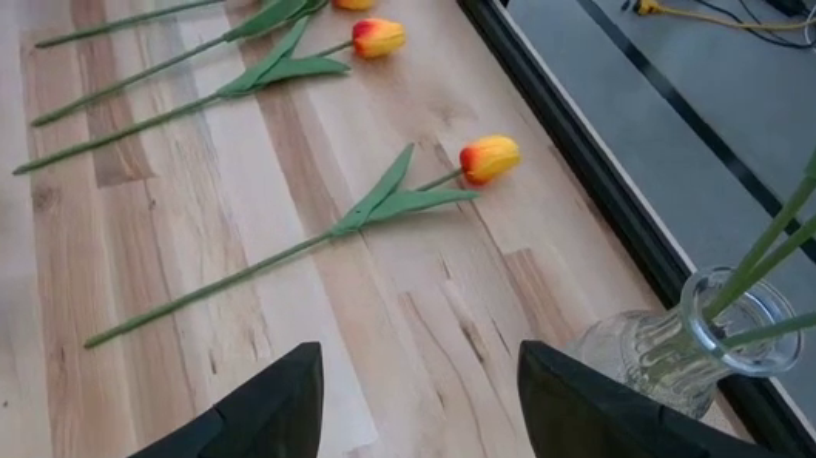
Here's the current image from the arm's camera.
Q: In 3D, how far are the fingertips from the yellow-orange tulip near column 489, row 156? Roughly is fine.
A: 0.29 metres.
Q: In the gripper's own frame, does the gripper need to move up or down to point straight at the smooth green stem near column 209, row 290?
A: Down.
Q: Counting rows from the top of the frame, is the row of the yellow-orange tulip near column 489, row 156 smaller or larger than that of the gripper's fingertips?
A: Smaller.
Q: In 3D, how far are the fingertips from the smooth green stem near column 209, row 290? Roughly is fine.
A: 0.25 metres.
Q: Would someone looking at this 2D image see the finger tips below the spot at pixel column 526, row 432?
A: No.
